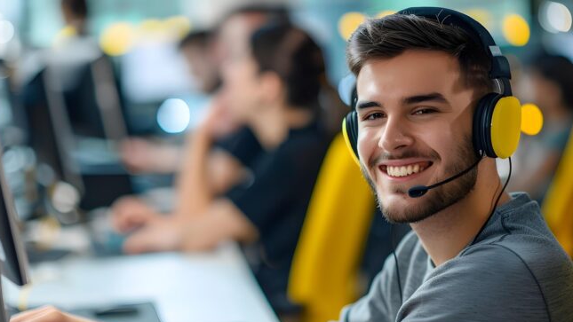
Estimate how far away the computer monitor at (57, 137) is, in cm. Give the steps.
Endpoints: (48, 67), (75, 187)
Physical span ≈ 26.3 cm
Span in pixels = √((75 - 48)² + (187 - 67)²) = 123 px
Focal length ≈ 1810 px
Distance from the camera = focal length × physical span / span in pixels = 1810 × 26.3 / 123 = 387.0 cm
